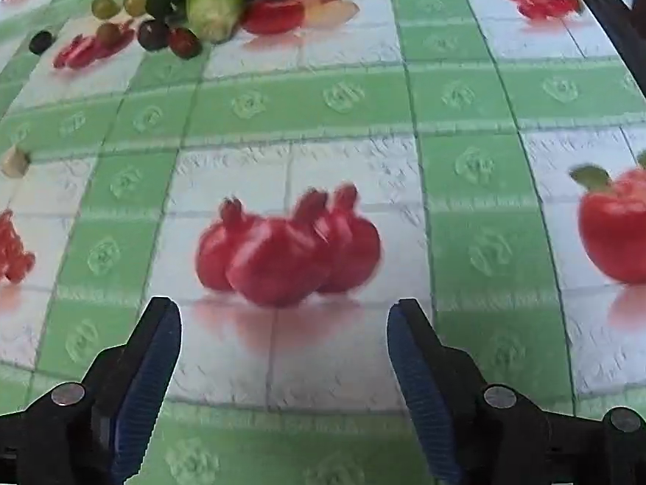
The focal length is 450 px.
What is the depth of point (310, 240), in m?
0.209
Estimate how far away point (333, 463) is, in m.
0.149
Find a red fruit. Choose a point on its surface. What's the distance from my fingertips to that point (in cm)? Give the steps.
Where the fingertips would meet: pixel (282, 314), depth ≈ 12.9 cm
Red fruit: pixel (353, 238), depth ≈ 20.5 cm
Forward = object depth - fingertip depth = 20.5 - 12.9 = 7.6 cm
Right of the fingertips ≈ 3.3 cm
Down from the fingertips ≈ -1.4 cm
Straight-line distance = √(forward² + right² + down²) = √(7.6² + 3.3² + (-1.4)²) = 8.4 cm
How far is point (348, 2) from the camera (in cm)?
31.9
